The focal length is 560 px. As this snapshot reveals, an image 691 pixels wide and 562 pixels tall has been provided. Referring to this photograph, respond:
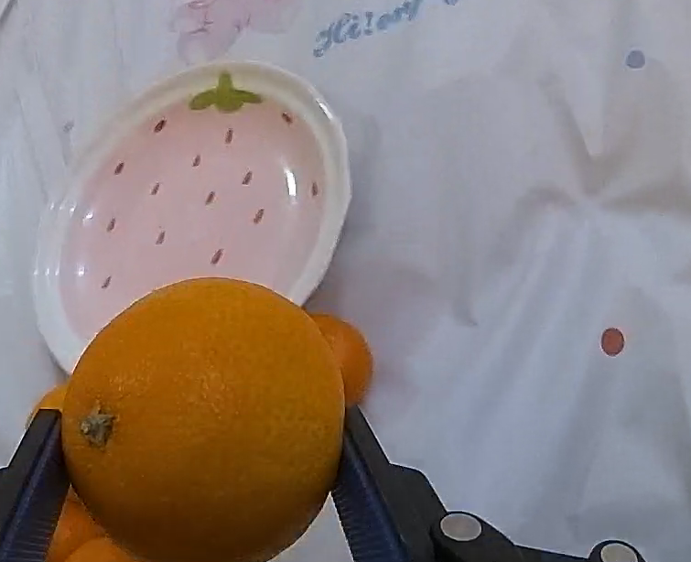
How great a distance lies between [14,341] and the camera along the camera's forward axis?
0.986 ft

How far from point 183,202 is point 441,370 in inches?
7.04

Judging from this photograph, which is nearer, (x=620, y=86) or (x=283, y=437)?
(x=283, y=437)

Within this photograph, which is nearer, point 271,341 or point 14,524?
point 14,524

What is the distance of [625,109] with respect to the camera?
0.756ft

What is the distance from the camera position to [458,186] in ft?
0.82

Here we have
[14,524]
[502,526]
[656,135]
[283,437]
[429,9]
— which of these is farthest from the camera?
[429,9]

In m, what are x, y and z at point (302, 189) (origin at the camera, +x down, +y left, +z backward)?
(-0.047, 0.021, -0.286)

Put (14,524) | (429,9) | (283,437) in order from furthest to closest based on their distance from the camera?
(429,9), (283,437), (14,524)

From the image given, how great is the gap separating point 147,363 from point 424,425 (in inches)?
5.79

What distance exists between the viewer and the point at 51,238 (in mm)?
311

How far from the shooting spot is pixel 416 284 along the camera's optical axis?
246mm

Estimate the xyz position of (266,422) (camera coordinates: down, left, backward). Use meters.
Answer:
(0.023, 0.012, -0.090)

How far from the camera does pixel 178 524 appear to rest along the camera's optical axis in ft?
0.28

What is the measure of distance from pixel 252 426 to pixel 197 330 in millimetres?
20

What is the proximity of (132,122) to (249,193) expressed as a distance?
0.327ft

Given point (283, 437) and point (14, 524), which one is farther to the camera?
point (283, 437)

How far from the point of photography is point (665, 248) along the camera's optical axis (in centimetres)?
20.9

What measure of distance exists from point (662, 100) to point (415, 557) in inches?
9.17

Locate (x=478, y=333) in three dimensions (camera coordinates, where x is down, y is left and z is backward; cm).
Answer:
(2.1, -5.5, -22.8)

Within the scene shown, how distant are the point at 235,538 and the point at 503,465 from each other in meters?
0.13

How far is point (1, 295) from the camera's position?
0.32 m

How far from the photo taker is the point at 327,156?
270mm
